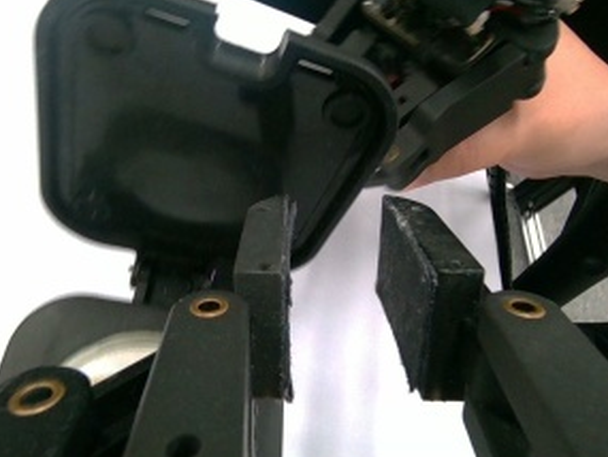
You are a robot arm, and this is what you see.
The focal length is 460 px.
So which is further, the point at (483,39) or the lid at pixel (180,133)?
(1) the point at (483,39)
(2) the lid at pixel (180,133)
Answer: 1
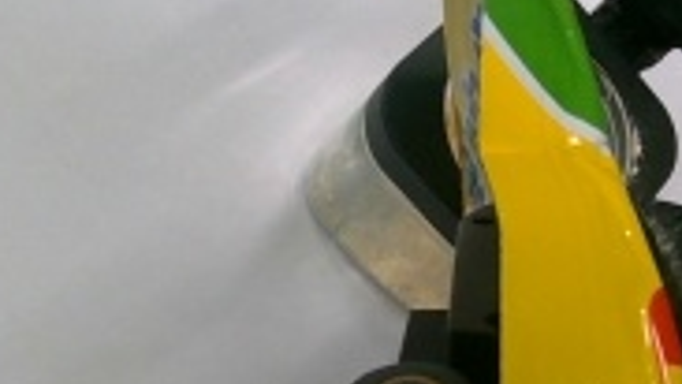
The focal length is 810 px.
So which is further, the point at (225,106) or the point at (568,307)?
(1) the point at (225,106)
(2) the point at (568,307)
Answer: 1
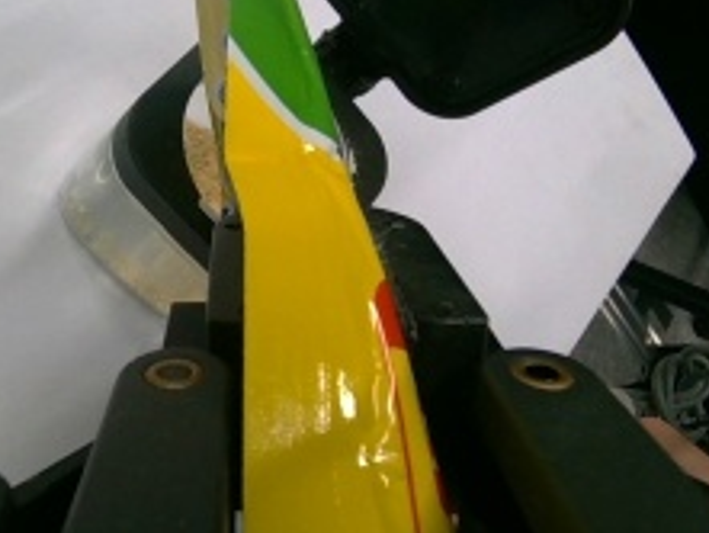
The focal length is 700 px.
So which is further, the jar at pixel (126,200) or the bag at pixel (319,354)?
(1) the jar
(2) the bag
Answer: 1
